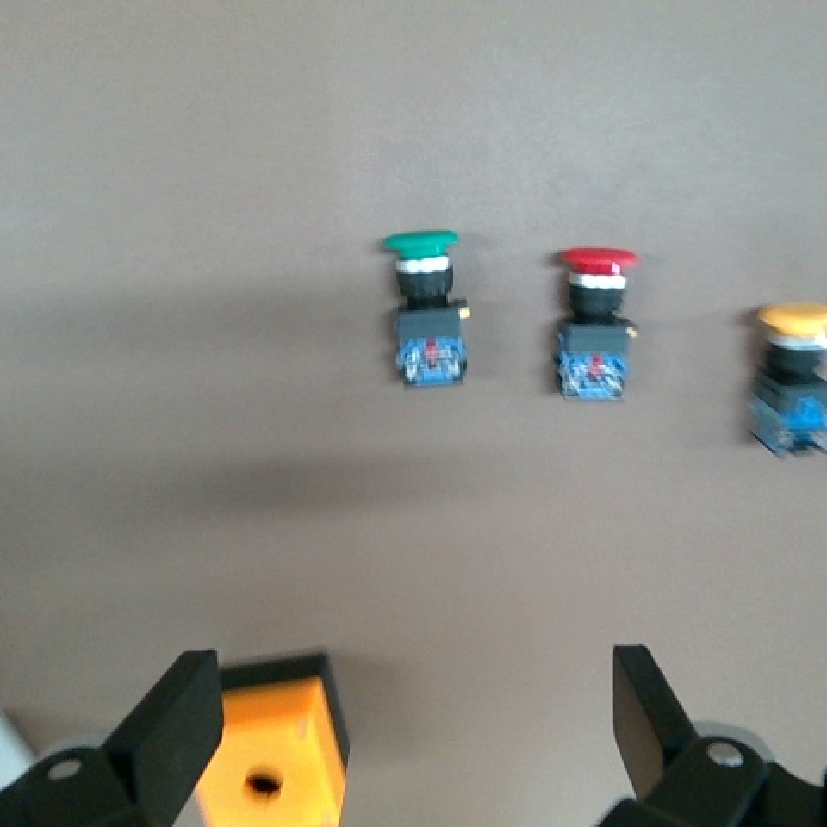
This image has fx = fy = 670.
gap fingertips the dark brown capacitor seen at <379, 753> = not visible
camera-to-button seen at <424, 314> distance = 33.9cm
